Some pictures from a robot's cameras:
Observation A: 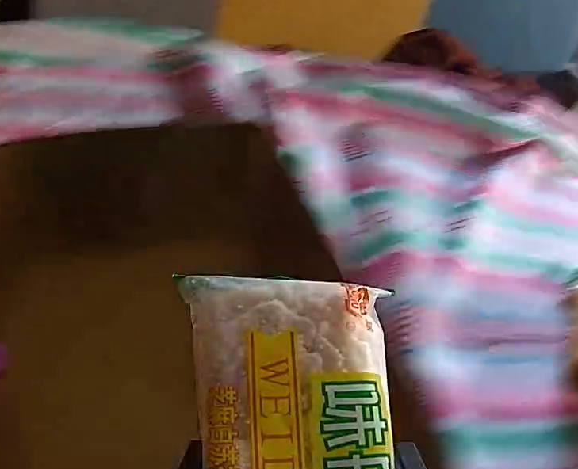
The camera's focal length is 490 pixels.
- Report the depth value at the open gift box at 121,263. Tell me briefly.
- About 0.249 m.
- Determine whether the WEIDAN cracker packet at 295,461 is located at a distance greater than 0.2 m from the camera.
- No
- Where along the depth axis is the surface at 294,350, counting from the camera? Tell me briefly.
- That's 0.111 m.
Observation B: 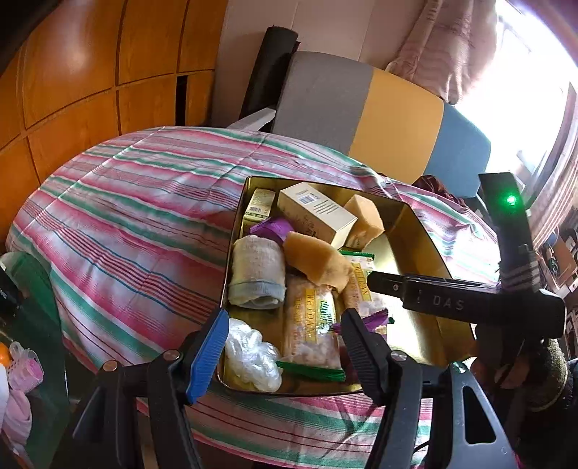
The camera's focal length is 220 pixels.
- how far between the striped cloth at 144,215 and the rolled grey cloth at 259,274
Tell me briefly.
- Close to 0.216 m.
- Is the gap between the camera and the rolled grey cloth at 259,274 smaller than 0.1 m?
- No
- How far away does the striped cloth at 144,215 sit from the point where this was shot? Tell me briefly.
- The striped cloth at 144,215 sits about 0.282 m away.
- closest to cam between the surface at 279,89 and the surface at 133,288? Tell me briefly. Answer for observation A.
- The surface at 133,288 is the nearer one.
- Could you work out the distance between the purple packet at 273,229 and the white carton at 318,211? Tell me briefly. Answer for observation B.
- 0.061 m
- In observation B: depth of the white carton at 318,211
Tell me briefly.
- Somewhere near 0.267 m.
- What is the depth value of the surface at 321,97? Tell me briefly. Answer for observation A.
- Depth: 0.402 m.
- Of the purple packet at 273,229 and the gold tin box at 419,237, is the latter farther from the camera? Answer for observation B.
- Yes
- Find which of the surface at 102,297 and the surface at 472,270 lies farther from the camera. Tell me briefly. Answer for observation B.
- That would be the surface at 472,270.
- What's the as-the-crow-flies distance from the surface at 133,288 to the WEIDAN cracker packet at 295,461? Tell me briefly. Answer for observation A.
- Around 0.168 m.
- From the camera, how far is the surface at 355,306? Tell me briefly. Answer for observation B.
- The surface at 355,306 sits about 0.216 m away.
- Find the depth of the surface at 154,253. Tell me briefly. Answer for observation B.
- Its depth is about 0.242 m.
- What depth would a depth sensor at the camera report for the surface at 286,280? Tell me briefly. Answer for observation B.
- Somewhere near 0.223 m.
